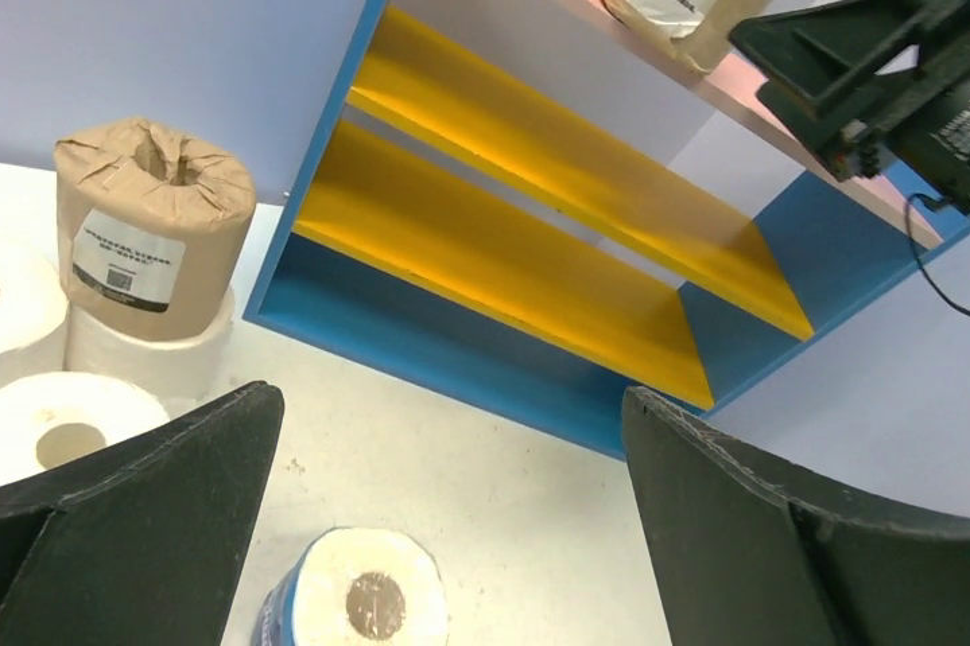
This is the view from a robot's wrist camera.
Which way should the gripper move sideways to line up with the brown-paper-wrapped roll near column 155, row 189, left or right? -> left
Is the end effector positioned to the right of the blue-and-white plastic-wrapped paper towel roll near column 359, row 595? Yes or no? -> yes
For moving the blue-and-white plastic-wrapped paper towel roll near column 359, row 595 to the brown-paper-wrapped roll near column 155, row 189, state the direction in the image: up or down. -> up
